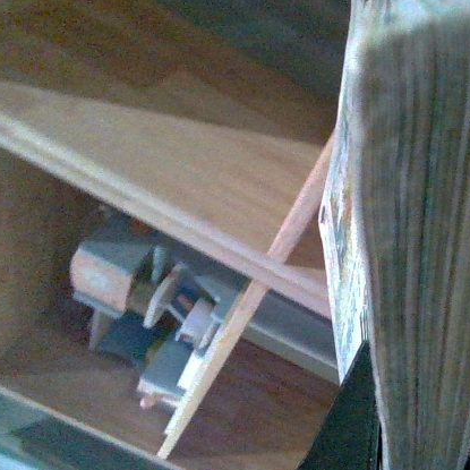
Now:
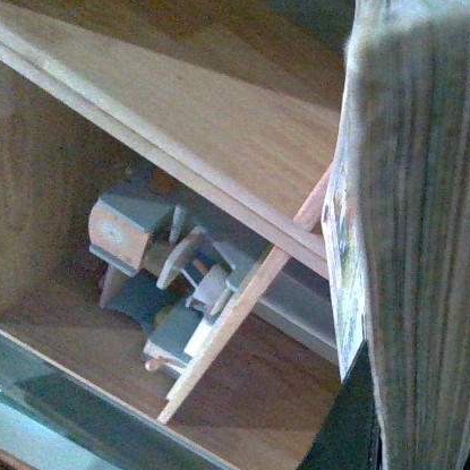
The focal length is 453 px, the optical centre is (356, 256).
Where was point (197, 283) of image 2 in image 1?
[184, 318]
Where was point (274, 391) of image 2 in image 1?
[271, 414]
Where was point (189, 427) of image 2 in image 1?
[190, 460]
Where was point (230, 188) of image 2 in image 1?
[204, 230]
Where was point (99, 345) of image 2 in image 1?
[91, 388]
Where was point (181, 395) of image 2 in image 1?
[179, 429]
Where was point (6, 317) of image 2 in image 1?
out of view
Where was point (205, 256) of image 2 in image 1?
[189, 291]
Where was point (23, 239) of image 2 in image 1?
[6, 291]
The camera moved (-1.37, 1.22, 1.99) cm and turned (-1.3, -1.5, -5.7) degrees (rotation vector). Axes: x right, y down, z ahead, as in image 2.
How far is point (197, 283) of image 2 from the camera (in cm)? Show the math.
In image 1: (184, 318)
Lens distortion: small
Without the rotation = (184, 318) rotated by (1.3, 1.5, 5.7) degrees = (193, 290)
Disparity in y = 290 - 283 = 7 px, too small to triangulate
Estimated depth: about 64.7 cm
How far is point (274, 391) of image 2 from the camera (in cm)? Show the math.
In image 1: (271, 414)
Lens distortion: small
Without the rotation = (271, 414) rotated by (1.3, 1.5, 5.7) degrees = (269, 393)
Disparity in x = 269 - 274 = -5 px, too small to triangulate
Estimated depth: about 93.9 cm
